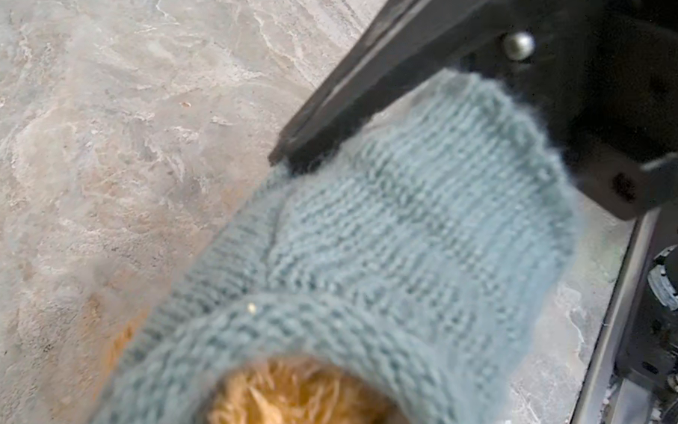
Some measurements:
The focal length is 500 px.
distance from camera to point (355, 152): 10.9 cm.
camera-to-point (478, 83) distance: 12.1 cm.
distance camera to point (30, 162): 41.1 cm.
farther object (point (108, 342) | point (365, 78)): Point (108, 342).
